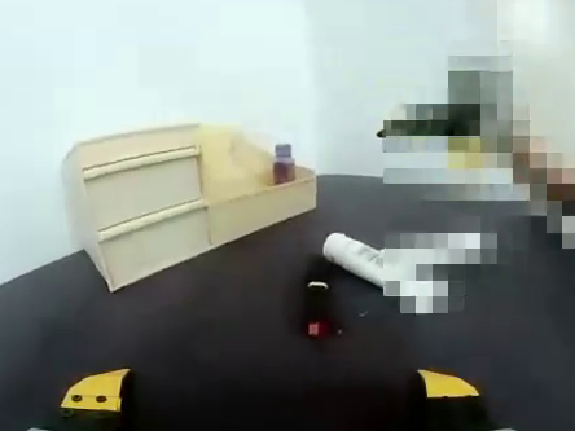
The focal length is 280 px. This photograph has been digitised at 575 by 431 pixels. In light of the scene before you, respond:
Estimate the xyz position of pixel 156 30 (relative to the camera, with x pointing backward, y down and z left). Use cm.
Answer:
(-39.4, -36.8, 23.6)

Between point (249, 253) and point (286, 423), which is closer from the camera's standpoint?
point (286, 423)

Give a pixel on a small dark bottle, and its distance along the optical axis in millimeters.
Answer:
(317, 309), 184 millimeters

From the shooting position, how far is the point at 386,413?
9.8 centimetres

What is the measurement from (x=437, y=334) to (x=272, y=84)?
68.4 centimetres

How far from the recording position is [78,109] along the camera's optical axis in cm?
31.9

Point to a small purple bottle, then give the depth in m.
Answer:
[284, 165], 0.435 m

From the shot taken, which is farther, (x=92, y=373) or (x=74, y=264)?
(x=74, y=264)

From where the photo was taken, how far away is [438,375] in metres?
0.086

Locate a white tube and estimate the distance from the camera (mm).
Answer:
[352,258], 229 mm

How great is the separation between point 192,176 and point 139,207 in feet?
0.223

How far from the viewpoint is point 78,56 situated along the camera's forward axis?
293mm

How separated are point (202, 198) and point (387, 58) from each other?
0.675m

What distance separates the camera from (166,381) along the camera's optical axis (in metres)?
0.123

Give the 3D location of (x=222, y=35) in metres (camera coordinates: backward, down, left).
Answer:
(-0.516, -0.417, 0.136)

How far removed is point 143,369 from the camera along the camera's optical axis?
13.0 cm

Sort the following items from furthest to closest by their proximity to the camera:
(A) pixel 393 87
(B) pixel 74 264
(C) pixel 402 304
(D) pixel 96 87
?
1. (A) pixel 393 87
2. (D) pixel 96 87
3. (B) pixel 74 264
4. (C) pixel 402 304

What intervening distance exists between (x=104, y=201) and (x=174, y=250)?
3.79 inches

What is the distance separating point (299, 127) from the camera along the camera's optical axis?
781 millimetres

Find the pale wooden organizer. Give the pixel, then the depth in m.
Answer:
(178, 196), 0.274 m

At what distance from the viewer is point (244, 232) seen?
0.352 m
